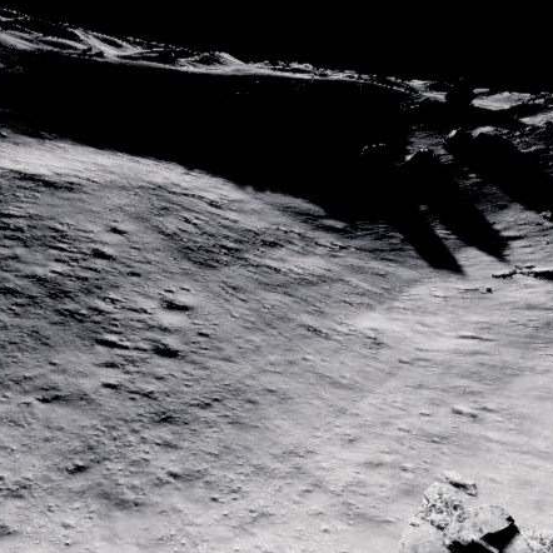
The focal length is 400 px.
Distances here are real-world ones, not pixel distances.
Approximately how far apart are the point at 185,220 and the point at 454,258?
17.4m

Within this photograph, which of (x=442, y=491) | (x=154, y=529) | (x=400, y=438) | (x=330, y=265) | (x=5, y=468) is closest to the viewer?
(x=154, y=529)

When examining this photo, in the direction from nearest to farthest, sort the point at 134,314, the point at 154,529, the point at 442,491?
1. the point at 154,529
2. the point at 442,491
3. the point at 134,314

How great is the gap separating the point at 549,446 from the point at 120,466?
12.3 m

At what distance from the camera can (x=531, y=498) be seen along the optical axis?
1058 centimetres

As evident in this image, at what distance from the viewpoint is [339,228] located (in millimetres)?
30278

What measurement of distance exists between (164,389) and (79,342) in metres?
3.97

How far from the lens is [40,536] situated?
8264mm

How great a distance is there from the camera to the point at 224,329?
54.9 feet

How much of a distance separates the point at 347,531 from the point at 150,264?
14.9 meters

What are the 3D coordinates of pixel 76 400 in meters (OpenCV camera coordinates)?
(-6.18, 3.86, 11.89)

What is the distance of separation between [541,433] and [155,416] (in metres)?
11.8

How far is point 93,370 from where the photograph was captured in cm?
1314

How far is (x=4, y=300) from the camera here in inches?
606

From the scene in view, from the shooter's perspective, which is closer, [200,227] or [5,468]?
[5,468]

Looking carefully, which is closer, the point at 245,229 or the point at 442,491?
the point at 442,491

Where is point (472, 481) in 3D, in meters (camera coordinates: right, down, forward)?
(5.23, 5.52, 11.06)

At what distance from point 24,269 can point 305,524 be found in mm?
15820

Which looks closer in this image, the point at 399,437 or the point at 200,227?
the point at 399,437

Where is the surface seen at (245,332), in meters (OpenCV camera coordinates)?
(-1.34, 2.38, 16.92)

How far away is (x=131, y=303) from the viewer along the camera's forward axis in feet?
55.8

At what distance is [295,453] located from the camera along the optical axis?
38.3 ft

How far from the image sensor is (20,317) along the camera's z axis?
583 inches
